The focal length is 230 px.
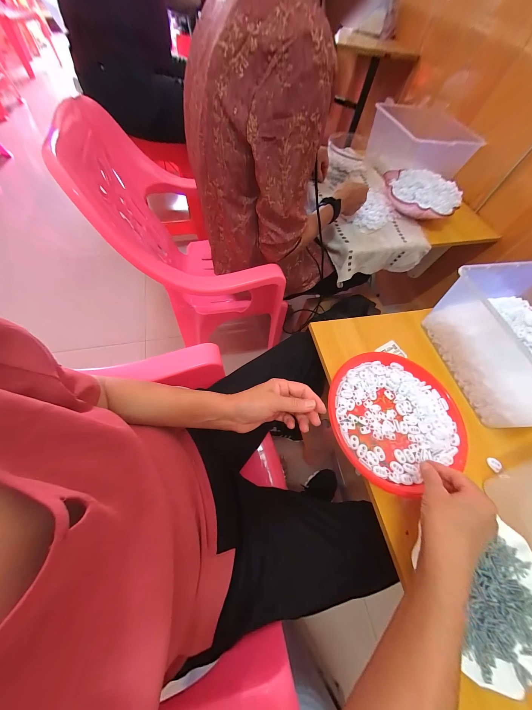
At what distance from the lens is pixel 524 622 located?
289 mm

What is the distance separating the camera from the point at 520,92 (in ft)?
1.983

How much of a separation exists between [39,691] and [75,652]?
2.1 centimetres

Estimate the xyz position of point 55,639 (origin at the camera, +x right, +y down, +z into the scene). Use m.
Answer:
(-0.135, 0.182, 0.145)

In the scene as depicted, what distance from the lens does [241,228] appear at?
0.502 meters

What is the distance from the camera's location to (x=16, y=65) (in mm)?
1514

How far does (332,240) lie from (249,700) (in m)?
0.843

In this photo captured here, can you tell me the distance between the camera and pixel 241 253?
0.567 m

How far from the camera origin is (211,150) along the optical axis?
0.393 metres

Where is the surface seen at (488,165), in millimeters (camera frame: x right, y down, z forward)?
(755, -642, 769)

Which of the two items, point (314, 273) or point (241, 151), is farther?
point (314, 273)

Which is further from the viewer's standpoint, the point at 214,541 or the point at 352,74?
the point at 352,74

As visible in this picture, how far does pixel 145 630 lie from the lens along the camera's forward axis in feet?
0.596

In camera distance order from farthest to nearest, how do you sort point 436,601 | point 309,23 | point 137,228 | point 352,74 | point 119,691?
point 352,74 → point 137,228 → point 309,23 → point 436,601 → point 119,691

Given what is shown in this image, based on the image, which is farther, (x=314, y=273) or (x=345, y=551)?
(x=314, y=273)

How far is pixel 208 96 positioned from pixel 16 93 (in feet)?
7.029

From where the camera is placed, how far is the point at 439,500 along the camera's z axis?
10.29 inches

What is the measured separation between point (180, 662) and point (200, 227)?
4.349 feet

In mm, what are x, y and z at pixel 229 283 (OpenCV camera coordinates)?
(-87, -170, 536)

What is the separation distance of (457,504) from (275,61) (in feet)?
1.869

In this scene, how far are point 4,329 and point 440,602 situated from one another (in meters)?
0.463

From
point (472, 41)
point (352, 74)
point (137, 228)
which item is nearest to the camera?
point (137, 228)

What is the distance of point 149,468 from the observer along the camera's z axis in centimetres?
25.1
